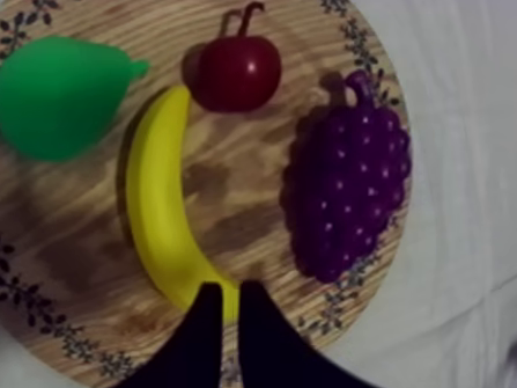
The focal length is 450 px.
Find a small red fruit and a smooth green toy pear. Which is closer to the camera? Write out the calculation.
Small red fruit: at (238, 66), depth ≈ 23.8 cm
Smooth green toy pear: at (64, 78), depth ≈ 20.3 cm
Depths: 20.3 < 23.8
Answer: smooth green toy pear
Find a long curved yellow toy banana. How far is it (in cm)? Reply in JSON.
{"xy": [179, 269], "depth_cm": 25.2}
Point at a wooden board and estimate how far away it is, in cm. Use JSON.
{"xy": [68, 293], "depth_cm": 26.8}
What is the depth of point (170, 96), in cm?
25.4
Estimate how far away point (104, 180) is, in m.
0.273
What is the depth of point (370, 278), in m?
0.321
